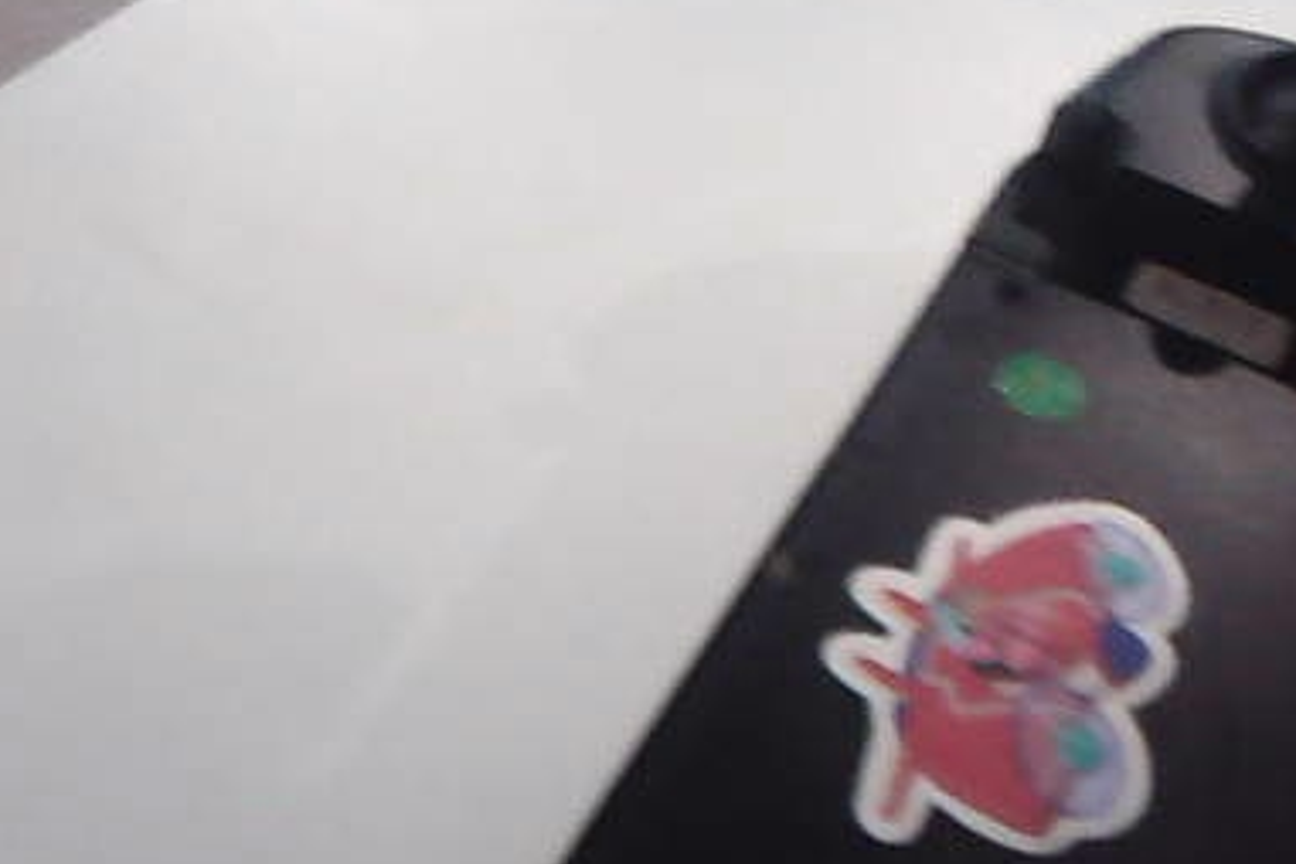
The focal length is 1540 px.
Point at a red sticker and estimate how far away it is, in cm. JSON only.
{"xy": [1008, 675], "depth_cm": 16.3}
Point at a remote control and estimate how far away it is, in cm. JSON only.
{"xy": [1110, 824], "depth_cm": 15.4}
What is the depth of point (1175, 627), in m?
0.170
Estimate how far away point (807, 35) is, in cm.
27.4
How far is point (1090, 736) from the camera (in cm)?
16.0
